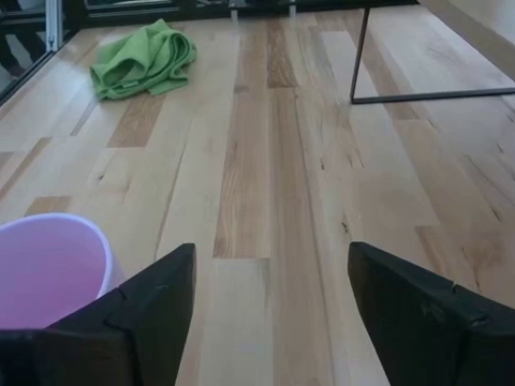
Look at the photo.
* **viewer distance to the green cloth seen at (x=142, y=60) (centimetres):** 44
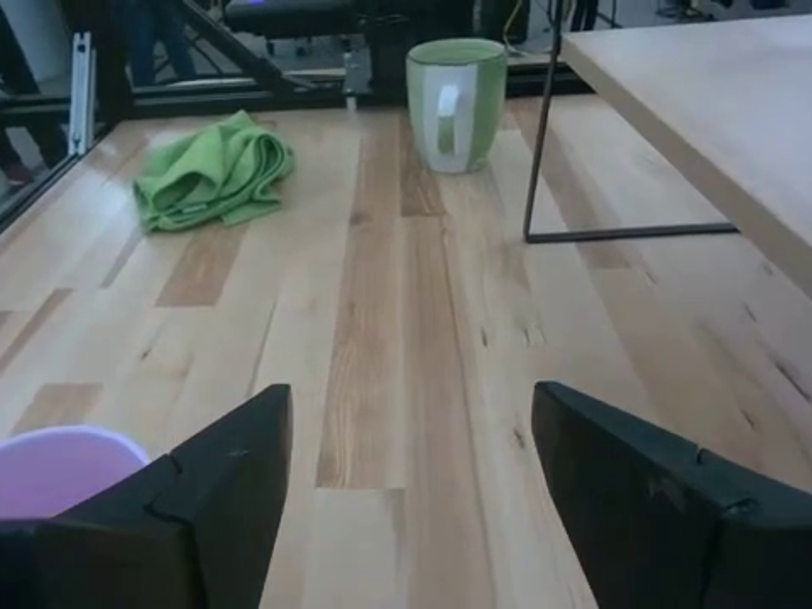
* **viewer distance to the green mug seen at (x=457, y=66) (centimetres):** 45
